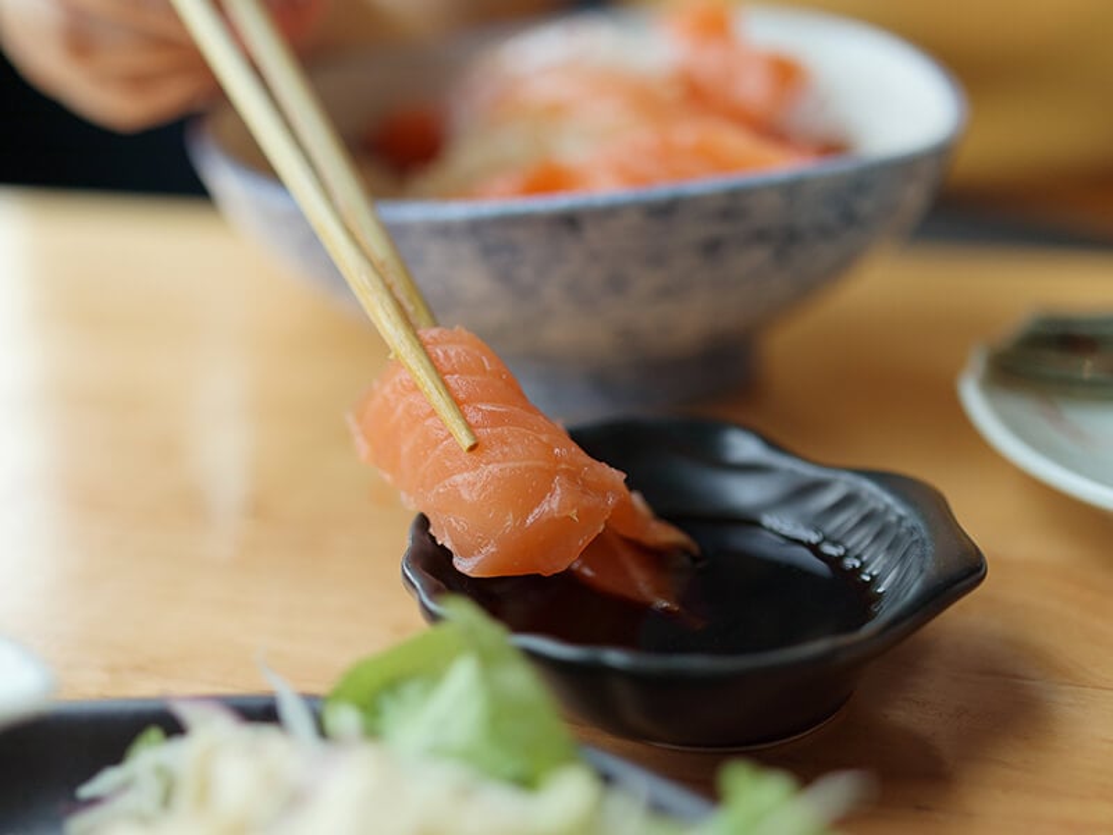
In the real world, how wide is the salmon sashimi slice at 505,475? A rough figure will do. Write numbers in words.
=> Thirty-one millimetres.
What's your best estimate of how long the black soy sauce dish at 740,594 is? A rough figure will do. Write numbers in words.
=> One hundred millimetres.
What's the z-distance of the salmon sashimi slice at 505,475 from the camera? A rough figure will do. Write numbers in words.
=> Three hundred fifty-nine millimetres.
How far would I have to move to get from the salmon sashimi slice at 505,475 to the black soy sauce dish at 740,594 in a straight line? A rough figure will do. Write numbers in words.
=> Fifty-one millimetres.
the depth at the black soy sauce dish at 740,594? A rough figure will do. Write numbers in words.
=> Three hundred seventy-five millimetres.
